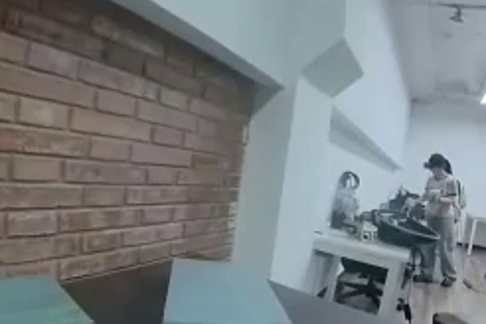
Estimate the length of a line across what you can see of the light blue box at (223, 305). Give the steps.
Actual size ≈ 22.8 cm
Endpoints: (167, 303), (284, 308)
Size in the image = √((284 - 167)² + (308 - 303)²) = 117 px
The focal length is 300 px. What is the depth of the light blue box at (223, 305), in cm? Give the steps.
Depth = focal length × actual size / size in the image = 300 × 22.8 / 117 = 58.5 cm
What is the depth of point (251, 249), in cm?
117.6
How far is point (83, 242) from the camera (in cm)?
64.6
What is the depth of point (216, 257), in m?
1.13
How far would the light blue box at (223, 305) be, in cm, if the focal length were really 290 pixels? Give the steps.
Depth = focal length × actual size / size in the image = 290 × 22.8 / 117 = 56.5 cm
